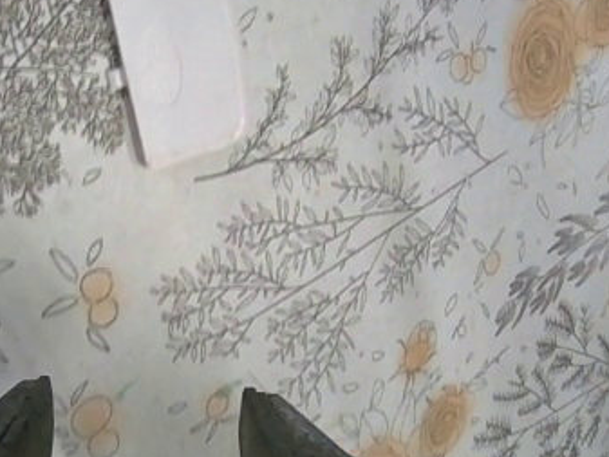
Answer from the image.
How far is pixel [423, 326] from where the picture was taken? Reply in plain English. Answer: It's about 29.3 centimeters away.
How far is it from pixel [221, 205] over to pixel [138, 389]? Reply in plain English. Answer: Looks like 5.7 centimeters.
Which one's nearer, pixel [138, 389] or pixel [436, 40]? Reply in plain English. Answer: Pixel [138, 389] is nearer the lens.
Need to know if pixel [194, 53] is further from the camera than pixel [270, 306]. Answer: no
depth from camera for pixel [221, 205]
Reply in plain English. Answer: Its depth is about 22.2 centimeters.
Depth reading at pixel [351, 76]? Reply in plain English. Answer: It's about 24.9 centimeters away.
